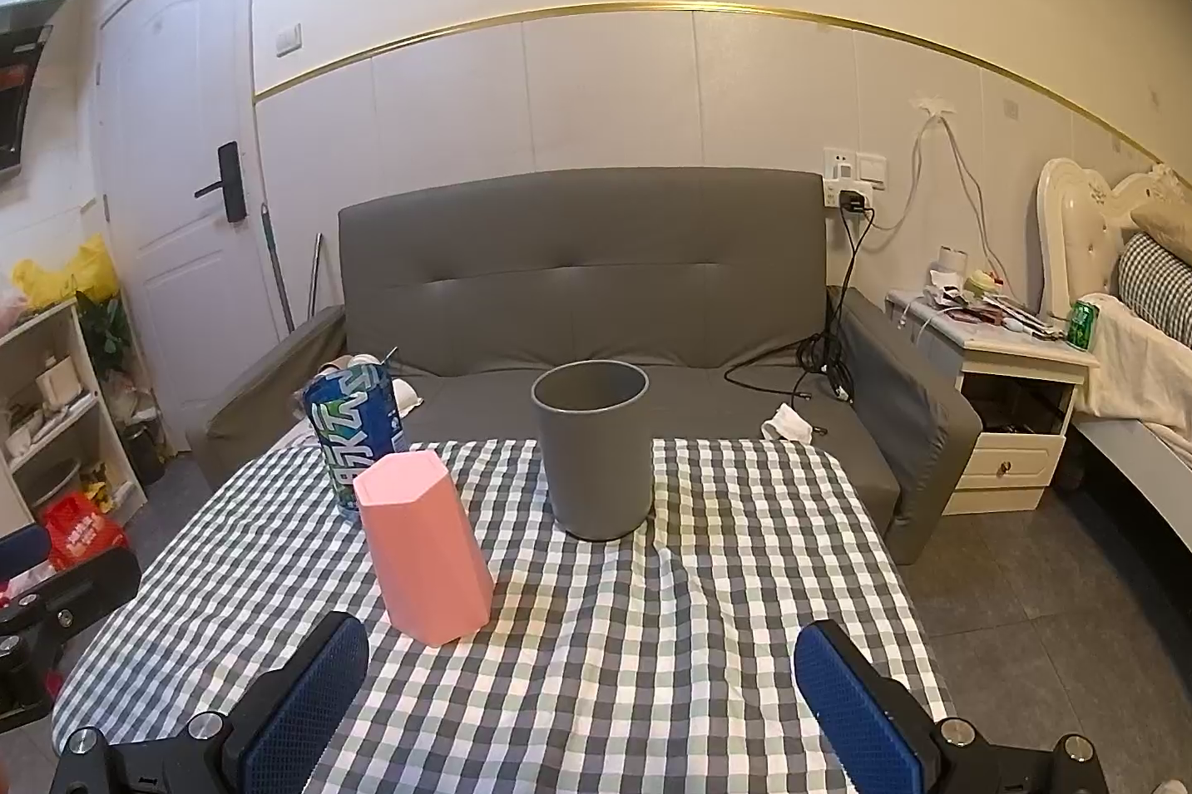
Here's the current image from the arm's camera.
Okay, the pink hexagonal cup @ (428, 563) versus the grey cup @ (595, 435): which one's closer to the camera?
It's the pink hexagonal cup.
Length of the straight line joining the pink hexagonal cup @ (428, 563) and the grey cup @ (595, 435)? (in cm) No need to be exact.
That's roughly 11 centimeters.
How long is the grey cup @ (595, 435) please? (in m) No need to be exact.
around 0.12 meters
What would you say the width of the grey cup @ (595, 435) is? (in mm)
Maybe 67 millimeters.
